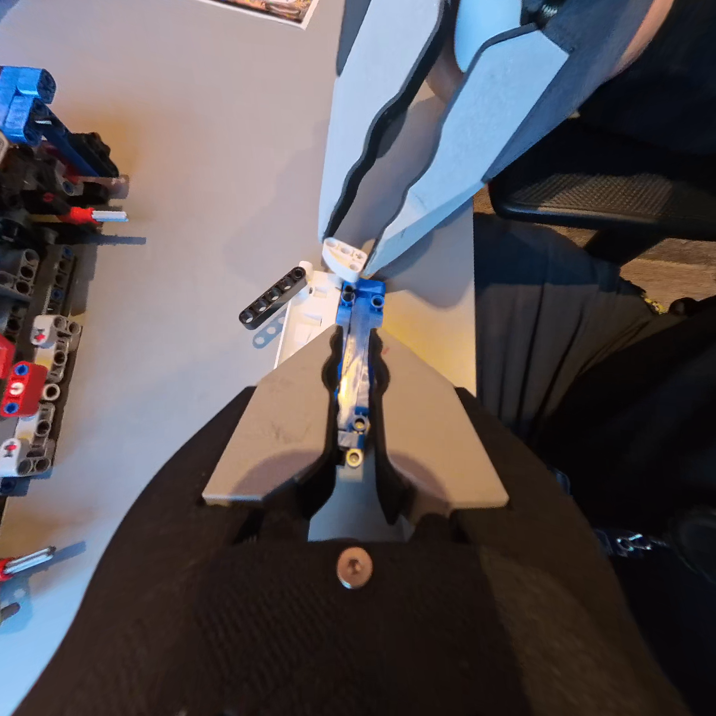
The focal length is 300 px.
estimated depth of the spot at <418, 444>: 76 millimetres
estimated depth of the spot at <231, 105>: 194 millimetres
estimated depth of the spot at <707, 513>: 138 millimetres
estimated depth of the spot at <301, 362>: 106 millimetres
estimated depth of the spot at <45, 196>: 139 millimetres
